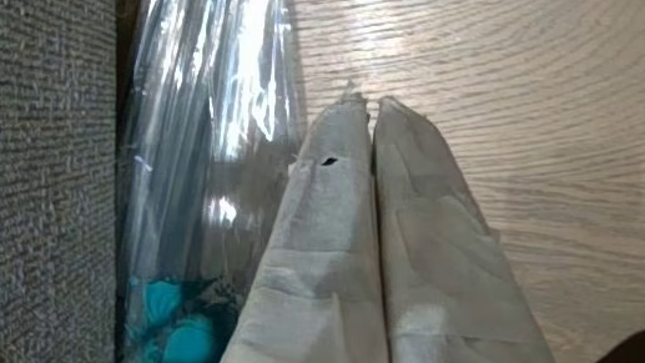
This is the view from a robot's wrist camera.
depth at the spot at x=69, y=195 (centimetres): 35.3
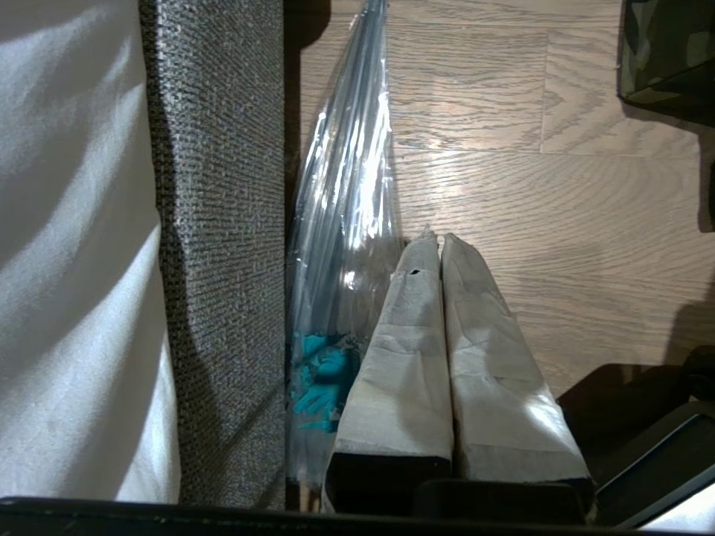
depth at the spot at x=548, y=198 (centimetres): 52.6
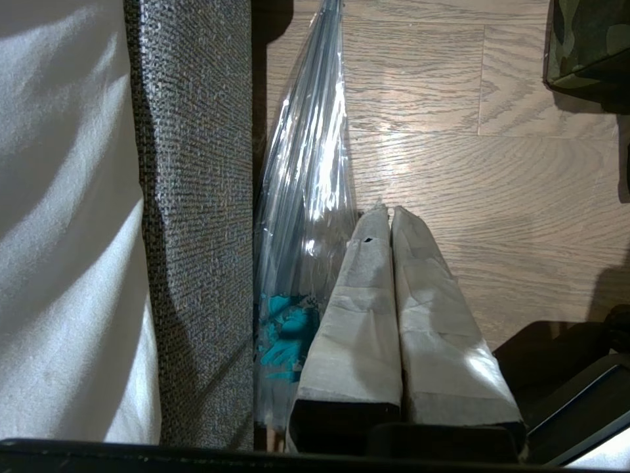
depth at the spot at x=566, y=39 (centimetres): 44.0
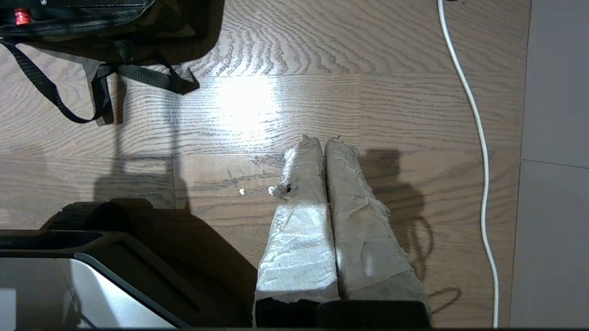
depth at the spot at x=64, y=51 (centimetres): 53.0
